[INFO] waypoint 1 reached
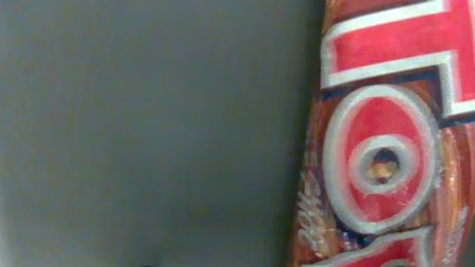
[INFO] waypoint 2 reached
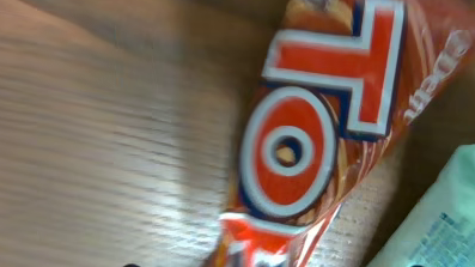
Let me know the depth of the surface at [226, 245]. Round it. Looks like 10 cm.
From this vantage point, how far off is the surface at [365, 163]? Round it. 10 cm or so.
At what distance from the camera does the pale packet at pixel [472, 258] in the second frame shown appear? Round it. It's roughly 9 cm from the lens.
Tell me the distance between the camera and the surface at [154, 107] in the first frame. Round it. It's about 9 cm away.
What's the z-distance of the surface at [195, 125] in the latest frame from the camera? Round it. The camera is 12 cm from the surface at [195, 125] in the latest frame.
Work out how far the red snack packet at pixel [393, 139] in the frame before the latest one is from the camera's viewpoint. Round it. Looks like 8 cm.
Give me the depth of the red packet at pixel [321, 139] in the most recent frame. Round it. Roughly 9 cm.
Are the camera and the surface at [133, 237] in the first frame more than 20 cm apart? no
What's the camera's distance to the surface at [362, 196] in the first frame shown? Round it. Roughly 8 cm.
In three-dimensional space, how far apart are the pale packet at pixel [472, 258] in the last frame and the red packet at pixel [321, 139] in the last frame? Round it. That's roughly 5 cm.
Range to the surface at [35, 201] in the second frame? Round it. 13 cm from the camera.
